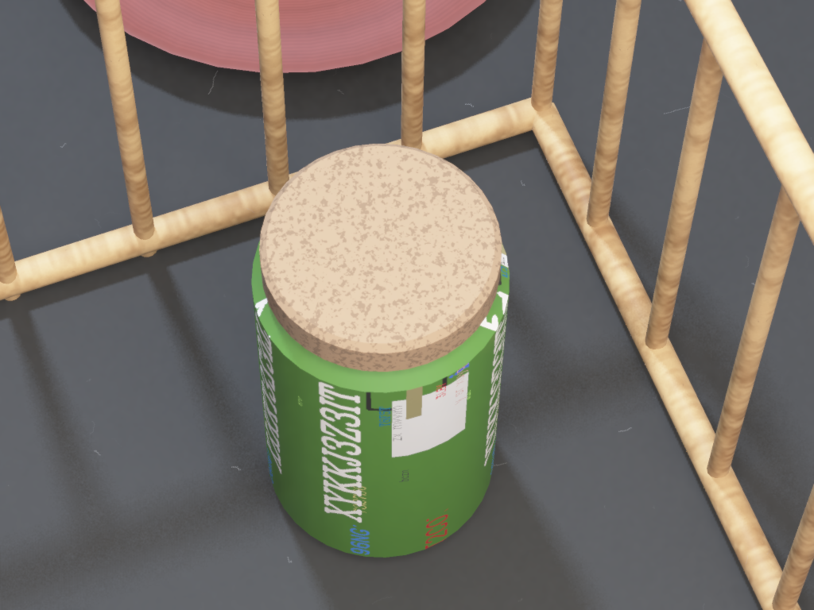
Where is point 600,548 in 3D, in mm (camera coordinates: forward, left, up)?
(825, -63, -79)

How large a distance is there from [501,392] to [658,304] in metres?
0.066

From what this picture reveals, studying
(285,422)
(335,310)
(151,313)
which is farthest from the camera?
(151,313)

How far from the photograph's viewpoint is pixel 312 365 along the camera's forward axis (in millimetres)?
715

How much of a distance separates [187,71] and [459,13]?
0.328 feet

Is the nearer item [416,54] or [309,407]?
[309,407]

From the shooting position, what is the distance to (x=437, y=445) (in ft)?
2.471

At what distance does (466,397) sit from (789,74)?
0.790ft

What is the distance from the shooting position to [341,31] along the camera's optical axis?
0.906 m

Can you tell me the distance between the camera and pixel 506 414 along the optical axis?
2.783 feet

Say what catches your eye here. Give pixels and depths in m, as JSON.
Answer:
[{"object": "jar", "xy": [380, 347], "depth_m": 0.699}]

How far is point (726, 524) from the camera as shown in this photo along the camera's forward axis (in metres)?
0.819

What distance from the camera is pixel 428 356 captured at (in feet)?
2.319

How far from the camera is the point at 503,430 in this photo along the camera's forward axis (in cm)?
84.5

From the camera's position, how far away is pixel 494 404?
77.5cm

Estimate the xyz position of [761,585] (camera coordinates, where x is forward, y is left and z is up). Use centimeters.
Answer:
(80.7, -11.2, -8.9)

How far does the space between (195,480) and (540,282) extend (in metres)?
0.137

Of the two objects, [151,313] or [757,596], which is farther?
[151,313]
